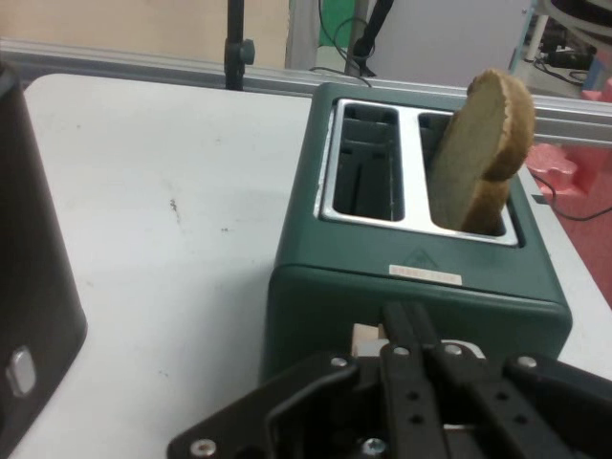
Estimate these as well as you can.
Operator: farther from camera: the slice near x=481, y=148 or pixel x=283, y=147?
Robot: pixel x=283, y=147
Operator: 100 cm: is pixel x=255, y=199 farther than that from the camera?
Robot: no
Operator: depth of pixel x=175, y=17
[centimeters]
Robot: around 97.2 cm
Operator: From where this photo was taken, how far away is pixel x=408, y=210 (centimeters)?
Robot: around 27.4 cm
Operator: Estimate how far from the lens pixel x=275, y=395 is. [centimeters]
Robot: around 12.0 cm
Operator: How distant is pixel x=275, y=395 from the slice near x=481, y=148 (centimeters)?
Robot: around 20.5 cm
